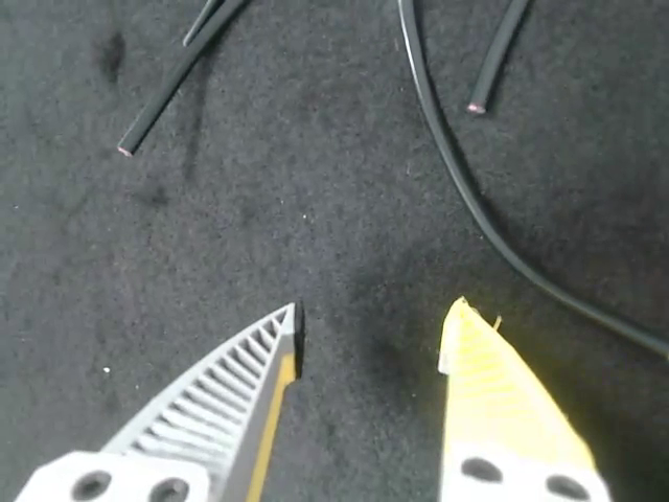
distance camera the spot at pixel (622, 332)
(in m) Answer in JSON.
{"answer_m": 0.122}
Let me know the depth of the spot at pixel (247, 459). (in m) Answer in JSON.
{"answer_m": 0.084}
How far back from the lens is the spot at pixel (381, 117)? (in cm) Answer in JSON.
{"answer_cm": 15.0}
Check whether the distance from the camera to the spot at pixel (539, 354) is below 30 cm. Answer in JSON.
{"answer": true}
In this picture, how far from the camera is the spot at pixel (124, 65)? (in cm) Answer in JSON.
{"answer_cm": 18.6}
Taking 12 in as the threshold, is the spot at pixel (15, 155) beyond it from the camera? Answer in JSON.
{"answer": false}
